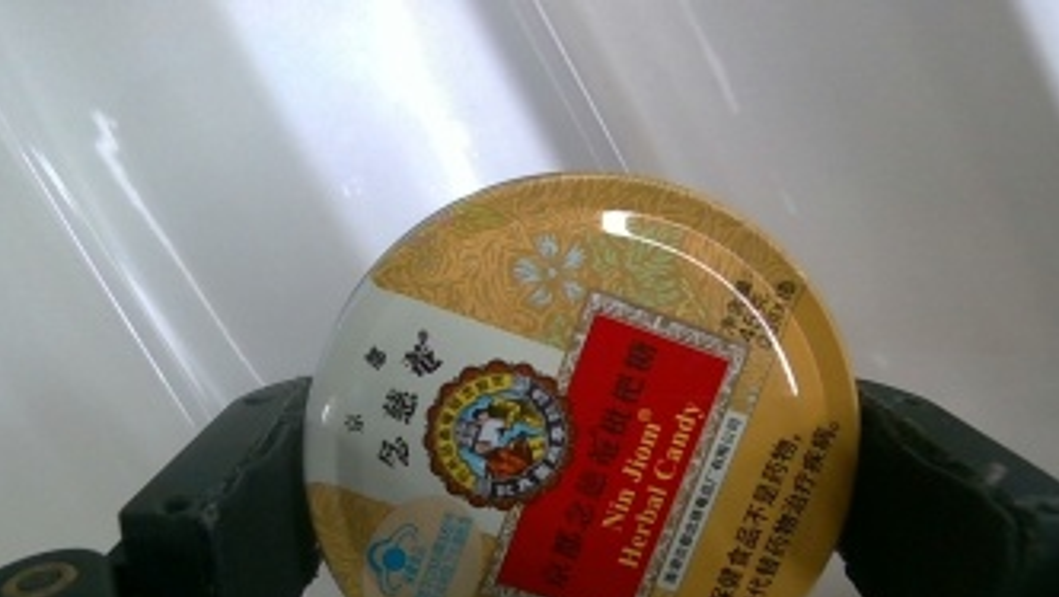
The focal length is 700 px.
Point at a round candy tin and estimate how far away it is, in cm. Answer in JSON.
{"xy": [578, 432], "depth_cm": 7.6}
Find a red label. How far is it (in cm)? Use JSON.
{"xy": [645, 384], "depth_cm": 7.5}
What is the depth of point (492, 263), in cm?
7.3
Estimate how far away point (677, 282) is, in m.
0.07
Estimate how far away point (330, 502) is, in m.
0.08
